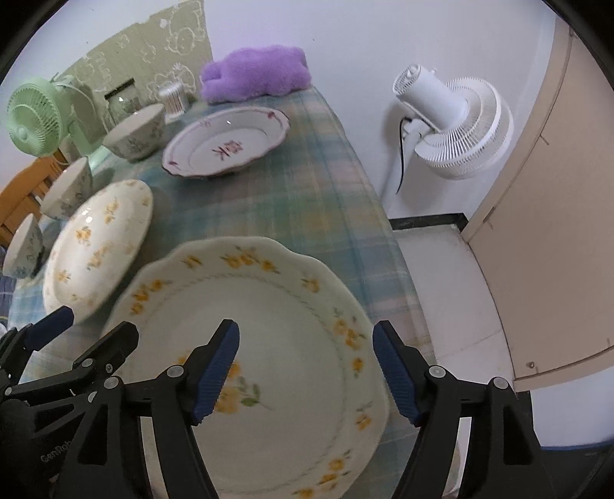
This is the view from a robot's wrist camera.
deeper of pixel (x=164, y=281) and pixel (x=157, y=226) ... pixel (x=157, y=226)
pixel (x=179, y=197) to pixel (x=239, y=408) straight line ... 24 cm
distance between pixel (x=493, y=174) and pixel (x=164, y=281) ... 115 cm
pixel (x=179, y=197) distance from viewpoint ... 25 cm
